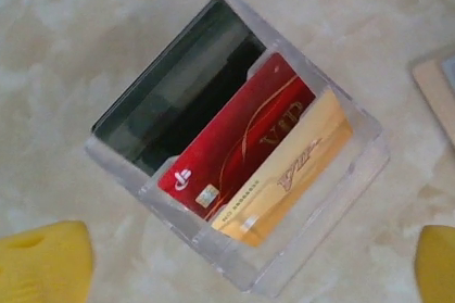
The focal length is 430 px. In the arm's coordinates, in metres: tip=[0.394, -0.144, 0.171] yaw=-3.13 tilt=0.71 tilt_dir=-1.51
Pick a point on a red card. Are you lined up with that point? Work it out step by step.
Red card: at (234, 144)
Where the gripper would land, going straight down: (264, 220)
Gap right in the image ≈ -0.015 m
Gap up in the image ≈ 0.036 m
Image right, in the arm's axes = (cos(yaw), sin(yaw)) = (cos(-3.13), sin(-3.13)) = (-1.000, -0.012)
Image up, in the arm's axes = (-sin(yaw), cos(yaw)) = (0.012, -1.000)
Move = gap right * image right + gap up * image up = -0.015 * (-1.000, -0.012) + 0.036 * (0.012, -1.000) = (0.015, -0.036) m
New position = tip + move = (0.394, -0.144) + (0.015, -0.036) = (0.409, -0.180) m
Distance to move = sqrt(0.015^2 + (-0.036)^2) = 0.039 m
Lined up (within 0.02 m)? 0.039 >= 0.02, so no
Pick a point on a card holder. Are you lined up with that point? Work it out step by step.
Card holder: at (330, 153)
Where the gripper would land, going straight down: (264, 220)
Gap right in the image ≈ 0.036 m
Gap up in the image ≈ 0.036 m
Image right, in the arm's axes = (cos(yaw), sin(yaw)) = (cos(-3.13), sin(-3.13)) = (-1.000, -0.012)
Image up, in the arm's axes = (-sin(yaw), cos(yaw)) = (0.012, -1.000)
Move = gap right * image right + gap up * image up = 0.036 * (-1.000, -0.012) + 0.036 * (0.012, -1.000) = (-0.036, -0.036) m
New position = tip + move = (0.394, -0.144) + (-0.036, -0.036) = (0.358, -0.180) m
Distance to move = sqrt((-0.036)^2 + (-0.036)^2) = 0.051 m
Lined up (within 0.02 m)? 0.051 >= 0.02, so no
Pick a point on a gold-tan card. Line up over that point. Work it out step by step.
Gold-tan card: at (306, 151)
Where the gripper would land, going straight down: (264, 220)
Gap right in the image ≈ 0.021 m
Gap up in the image ≈ 0.035 m
Image right, in the arm's axes = (cos(yaw), sin(yaw)) = (cos(-3.13), sin(-3.13)) = (-1.000, -0.012)
Image up, in the arm's axes = (-sin(yaw), cos(yaw)) = (0.012, -1.000)
Move = gap right * image right + gap up * image up = 0.021 * (-1.000, -0.012) + 0.035 * (0.012, -1.000) = (-0.021, -0.035) m
New position = tip + move = (0.394, -0.144) + (-0.021, -0.035) = (0.373, -0.179) m
Distance to move = sqrt((-0.021)^2 + (-0.035)^2) = 0.041 m
Already lined up (within 0.02 m)? 0.041 >= 0.02, so no
